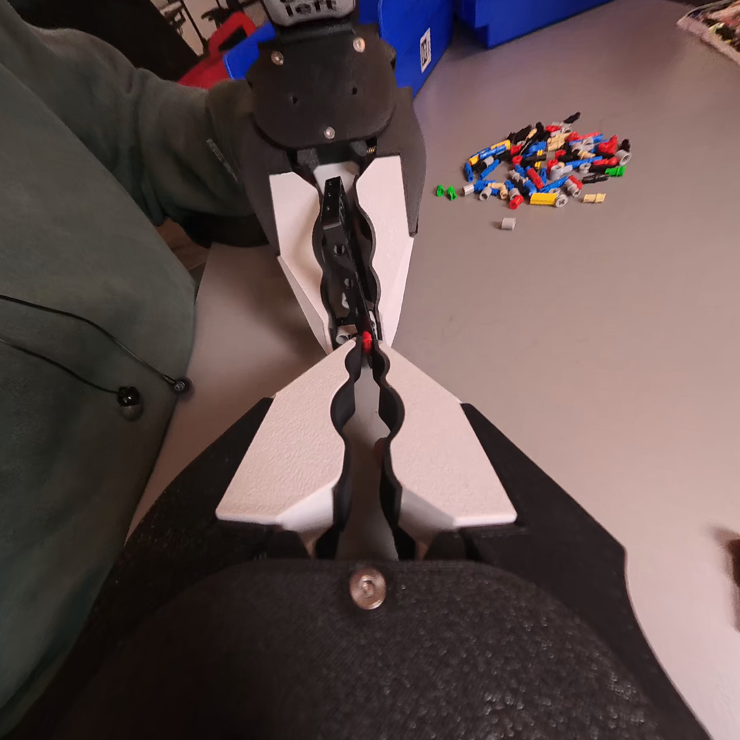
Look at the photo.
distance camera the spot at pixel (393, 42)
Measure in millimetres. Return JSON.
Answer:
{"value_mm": 321}
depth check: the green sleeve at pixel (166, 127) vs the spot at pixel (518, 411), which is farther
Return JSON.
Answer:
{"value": "green sleeve at pixel (166, 127)"}
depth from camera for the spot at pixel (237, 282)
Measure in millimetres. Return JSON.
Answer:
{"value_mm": 296}
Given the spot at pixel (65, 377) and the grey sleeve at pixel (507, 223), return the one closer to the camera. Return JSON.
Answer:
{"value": "spot at pixel (65, 377)"}
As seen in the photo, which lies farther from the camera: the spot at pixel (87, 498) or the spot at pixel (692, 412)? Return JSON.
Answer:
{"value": "spot at pixel (87, 498)"}
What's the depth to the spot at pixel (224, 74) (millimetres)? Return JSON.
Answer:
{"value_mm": 675}
